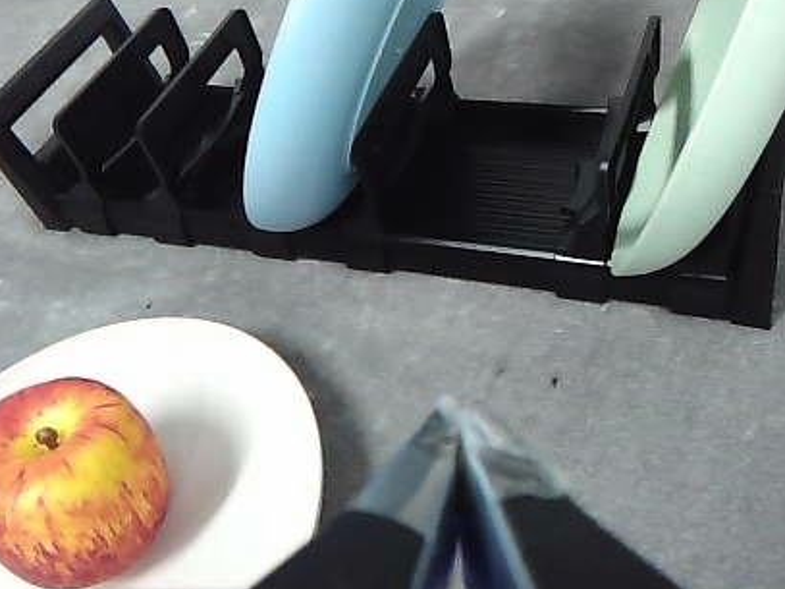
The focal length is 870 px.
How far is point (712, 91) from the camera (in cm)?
24.9
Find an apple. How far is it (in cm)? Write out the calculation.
Location: (62, 481)
Edges: (18, 393), (109, 576)
Span in pixels = sqrt((109 - 18)^2 + (576 - 393)^2) = 204 px
Real span ≈ 7.6 cm
Depth = focal length * real span / span in pixels = 870 * 7.6 / 204 = 32.4 cm
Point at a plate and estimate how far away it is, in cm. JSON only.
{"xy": [228, 410], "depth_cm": 37.8}
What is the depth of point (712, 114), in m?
0.251
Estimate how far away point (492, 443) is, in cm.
11.9
